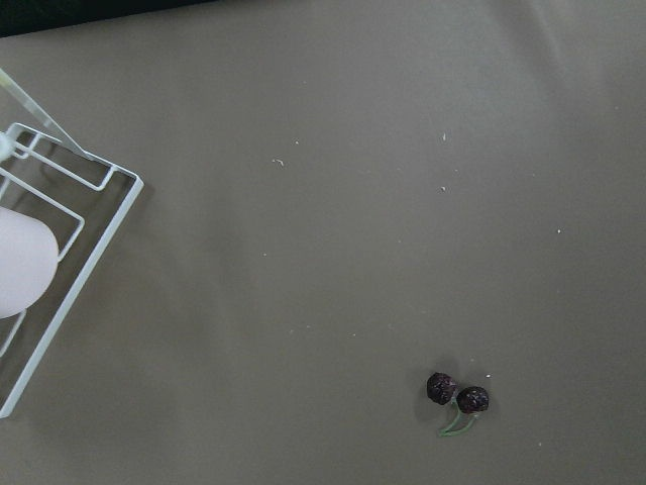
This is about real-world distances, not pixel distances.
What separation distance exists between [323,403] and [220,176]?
0.227 meters

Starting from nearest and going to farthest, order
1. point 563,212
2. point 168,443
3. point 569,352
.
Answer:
1. point 168,443
2. point 569,352
3. point 563,212

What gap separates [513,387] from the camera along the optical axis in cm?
41.3

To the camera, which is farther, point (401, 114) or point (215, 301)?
point (401, 114)

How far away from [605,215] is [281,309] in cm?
32.7

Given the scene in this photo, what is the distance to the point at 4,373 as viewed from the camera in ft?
1.282

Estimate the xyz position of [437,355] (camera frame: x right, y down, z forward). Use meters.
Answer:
(0.101, 0.097, 0.416)

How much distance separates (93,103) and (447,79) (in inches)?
13.98

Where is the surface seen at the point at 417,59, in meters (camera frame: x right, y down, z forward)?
(0.098, -0.194, 0.489)

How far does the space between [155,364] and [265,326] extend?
0.321ft

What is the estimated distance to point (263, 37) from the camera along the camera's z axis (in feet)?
1.591

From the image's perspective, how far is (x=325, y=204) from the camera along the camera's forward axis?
1.457ft

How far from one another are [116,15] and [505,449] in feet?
1.821

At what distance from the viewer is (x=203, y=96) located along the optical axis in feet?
1.524

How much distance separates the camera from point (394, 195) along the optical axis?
1.477 feet

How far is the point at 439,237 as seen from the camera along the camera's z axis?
44.3cm

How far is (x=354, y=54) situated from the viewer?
0.486 m

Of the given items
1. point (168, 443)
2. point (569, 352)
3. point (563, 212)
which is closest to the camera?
point (168, 443)

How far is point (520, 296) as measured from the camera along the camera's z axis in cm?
43.3

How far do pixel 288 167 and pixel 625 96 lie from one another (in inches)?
14.33

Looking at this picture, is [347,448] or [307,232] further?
[307,232]

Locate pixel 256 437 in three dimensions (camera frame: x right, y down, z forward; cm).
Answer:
(-5.5, 15.9, 39.1)
